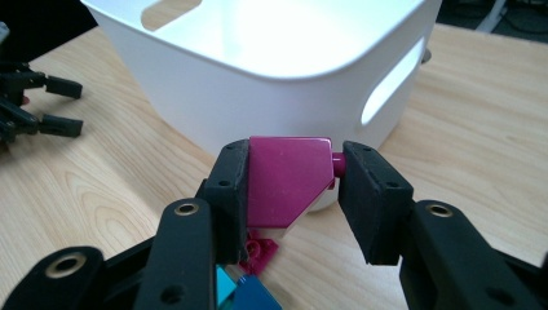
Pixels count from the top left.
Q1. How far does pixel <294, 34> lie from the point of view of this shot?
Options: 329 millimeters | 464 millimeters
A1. 329 millimeters

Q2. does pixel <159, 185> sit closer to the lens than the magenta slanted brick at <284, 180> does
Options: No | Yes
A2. No

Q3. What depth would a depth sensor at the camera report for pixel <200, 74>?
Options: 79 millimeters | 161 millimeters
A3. 161 millimeters

